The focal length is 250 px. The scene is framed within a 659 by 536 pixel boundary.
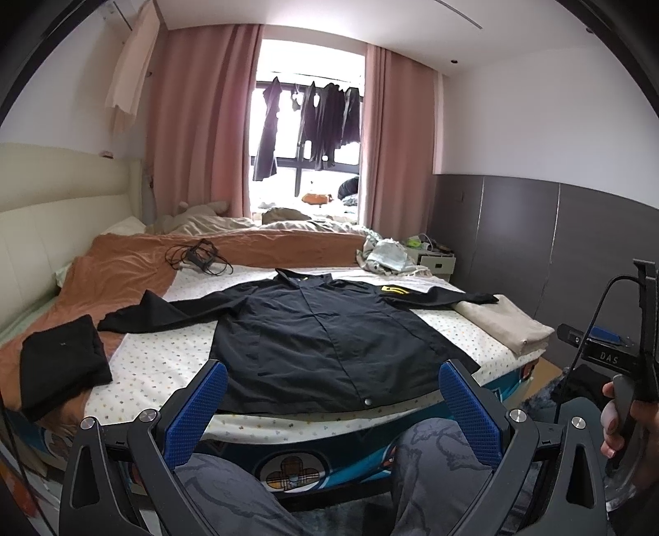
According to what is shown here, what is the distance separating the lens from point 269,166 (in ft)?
6.801

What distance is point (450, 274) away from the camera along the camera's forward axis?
6.544ft

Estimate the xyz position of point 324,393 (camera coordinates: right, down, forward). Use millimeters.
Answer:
(-12, 180, 403)

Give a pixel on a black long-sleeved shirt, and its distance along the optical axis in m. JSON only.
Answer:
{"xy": [325, 334], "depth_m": 0.586}

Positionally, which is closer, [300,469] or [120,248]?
[300,469]

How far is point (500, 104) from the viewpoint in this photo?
1270mm

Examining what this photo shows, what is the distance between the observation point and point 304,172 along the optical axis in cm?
267.4

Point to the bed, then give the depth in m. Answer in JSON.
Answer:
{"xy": [165, 359], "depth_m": 0.433}

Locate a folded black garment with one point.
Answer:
[62, 363]

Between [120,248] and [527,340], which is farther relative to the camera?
[120,248]

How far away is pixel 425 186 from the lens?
2116 mm

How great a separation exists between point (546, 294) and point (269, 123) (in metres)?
2.559

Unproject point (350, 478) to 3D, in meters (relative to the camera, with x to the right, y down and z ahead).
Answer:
(0.042, 0.435, 0.455)

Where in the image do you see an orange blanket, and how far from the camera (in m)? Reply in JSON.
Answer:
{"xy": [124, 272], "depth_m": 0.733}

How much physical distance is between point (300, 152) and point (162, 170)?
5.115 feet

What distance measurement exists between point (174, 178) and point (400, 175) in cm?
181.8

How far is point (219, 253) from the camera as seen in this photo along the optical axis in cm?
105.6

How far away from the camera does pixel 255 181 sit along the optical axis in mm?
2153

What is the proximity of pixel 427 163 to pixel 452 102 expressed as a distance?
0.744 metres

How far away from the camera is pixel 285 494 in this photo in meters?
0.401

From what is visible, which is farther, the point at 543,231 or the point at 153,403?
the point at 543,231
